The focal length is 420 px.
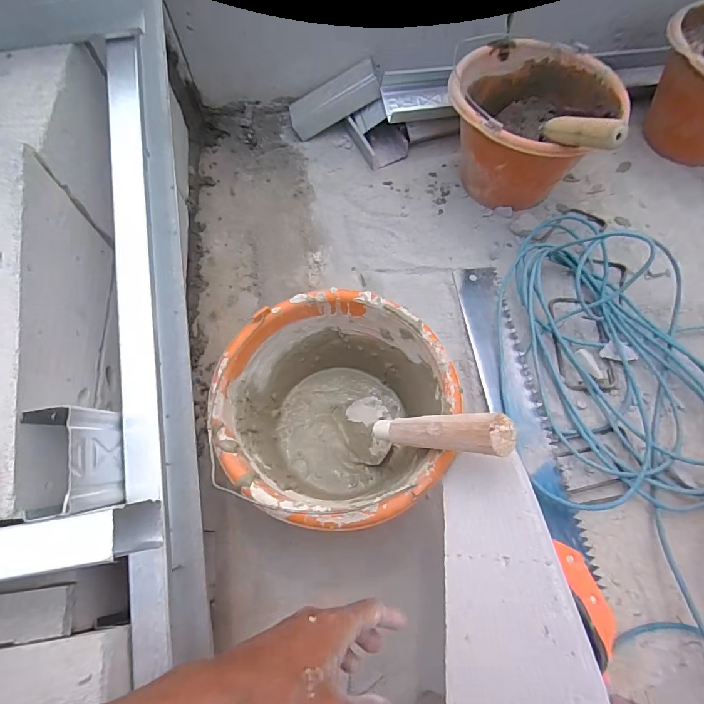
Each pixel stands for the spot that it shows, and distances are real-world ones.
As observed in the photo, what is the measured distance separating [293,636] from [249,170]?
777 millimetres

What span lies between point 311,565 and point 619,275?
62.9cm

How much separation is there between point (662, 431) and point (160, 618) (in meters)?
0.616

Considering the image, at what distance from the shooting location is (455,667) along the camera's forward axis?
321 millimetres

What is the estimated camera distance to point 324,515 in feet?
1.242

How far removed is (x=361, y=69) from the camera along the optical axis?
2.564ft

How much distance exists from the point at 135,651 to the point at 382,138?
2.713ft

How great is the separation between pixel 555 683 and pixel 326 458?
12.14 inches

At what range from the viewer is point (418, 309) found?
0.671 m

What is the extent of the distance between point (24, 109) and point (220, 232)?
0.379 m

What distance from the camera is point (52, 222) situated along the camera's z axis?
1.178 feet

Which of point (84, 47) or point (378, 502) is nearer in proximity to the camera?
point (378, 502)

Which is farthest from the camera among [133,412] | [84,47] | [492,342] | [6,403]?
[492,342]

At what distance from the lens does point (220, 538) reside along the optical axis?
1.727 feet

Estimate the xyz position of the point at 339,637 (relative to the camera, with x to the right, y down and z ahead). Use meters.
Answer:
(-0.008, 0.183, 0.270)

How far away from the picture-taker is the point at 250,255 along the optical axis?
0.729 metres

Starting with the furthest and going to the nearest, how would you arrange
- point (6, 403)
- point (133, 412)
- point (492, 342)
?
point (492, 342) > point (133, 412) > point (6, 403)

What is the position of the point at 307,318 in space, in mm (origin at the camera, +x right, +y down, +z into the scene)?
(-52, -40, 499)

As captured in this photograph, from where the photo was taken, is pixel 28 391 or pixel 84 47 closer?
pixel 28 391

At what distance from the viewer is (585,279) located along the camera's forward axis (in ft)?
2.150

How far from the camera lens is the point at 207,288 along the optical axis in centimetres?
70.0

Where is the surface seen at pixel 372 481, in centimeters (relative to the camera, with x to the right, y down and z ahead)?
(2.6, 15.8, 51.4)

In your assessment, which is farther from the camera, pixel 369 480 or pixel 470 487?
pixel 369 480
